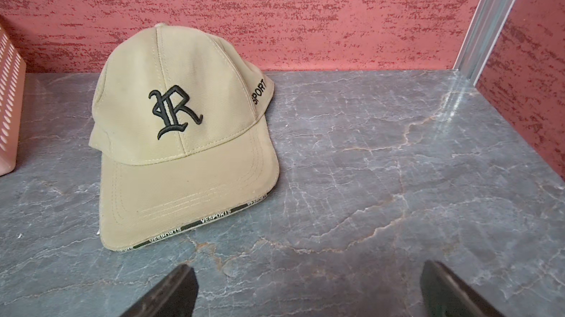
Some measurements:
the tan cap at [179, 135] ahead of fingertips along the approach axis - 141 millimetres.
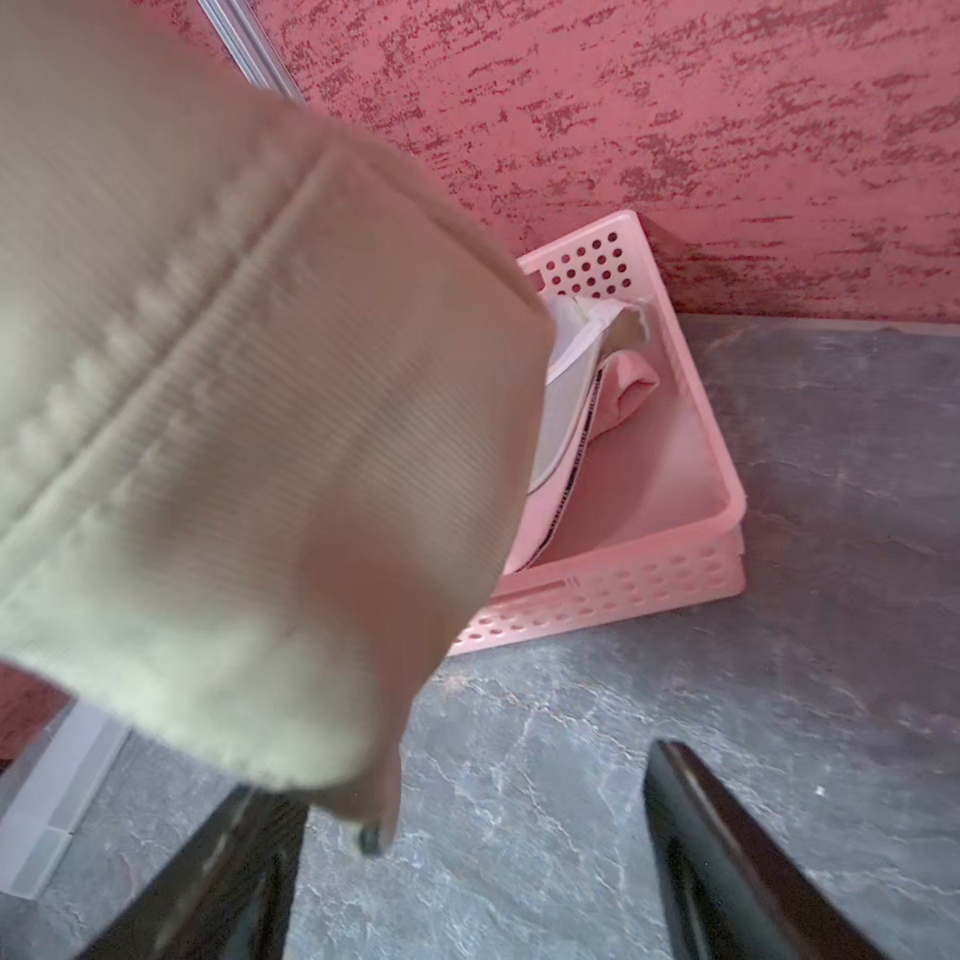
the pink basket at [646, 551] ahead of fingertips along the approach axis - 157 millimetres.
